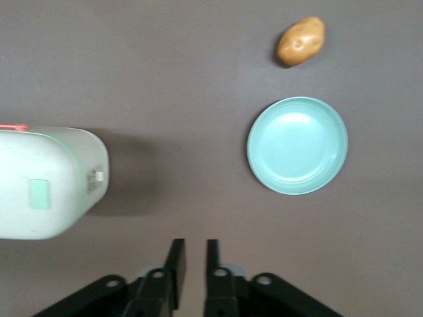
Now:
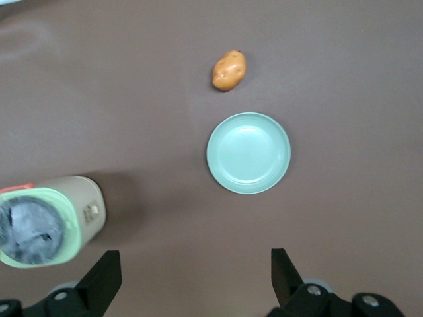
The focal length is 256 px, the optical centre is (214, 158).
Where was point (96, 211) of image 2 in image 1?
[101, 178]
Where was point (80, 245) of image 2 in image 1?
[76, 216]
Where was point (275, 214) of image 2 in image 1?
[306, 222]
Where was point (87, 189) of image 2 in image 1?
[94, 148]
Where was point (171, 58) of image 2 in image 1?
[232, 9]
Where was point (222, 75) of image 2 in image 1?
[295, 44]
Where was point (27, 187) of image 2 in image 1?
[19, 129]
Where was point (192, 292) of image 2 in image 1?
[189, 291]
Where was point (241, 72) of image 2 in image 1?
[318, 47]
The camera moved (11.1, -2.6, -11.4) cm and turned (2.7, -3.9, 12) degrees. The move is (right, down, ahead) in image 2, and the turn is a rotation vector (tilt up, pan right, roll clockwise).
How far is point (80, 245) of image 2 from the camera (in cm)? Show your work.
Same point in image 1: (76, 216)
Lens distortion: small
Corrected for the turn = (76, 216) rotated by (-2.7, 3.9, -12) degrees = (112, 252)
Shift in x = 112 - 80 = 32 px
Pixels from centre = 112 - 214 = -102 px
Depth = (focal length * move right - pixels from centre * move ahead) / shift = (256 * 11.1 - (-102) * (-11.4)) / 32 = (2841.6 - 1162.8) / 32 = 1678.8 / 32 = 52.5 cm
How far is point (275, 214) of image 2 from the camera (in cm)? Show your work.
Same point in image 1: (306, 222)
Lens distortion: small
Corrected for the turn = (306, 222) rotated by (-2.7, 3.9, -12) degrees = (340, 214)
Shift in x = 340 - 275 = 65 px
Pixels from centre = 340 - 214 = 126 px
Depth = (focal length * move right - pixels from centre * move ahead) / shift = (256 * 11.1 - 126 * (-11.4)) / 65 = (2841.6 - (-1436.4)) / 65 = 4278 / 65 = 65.8 cm
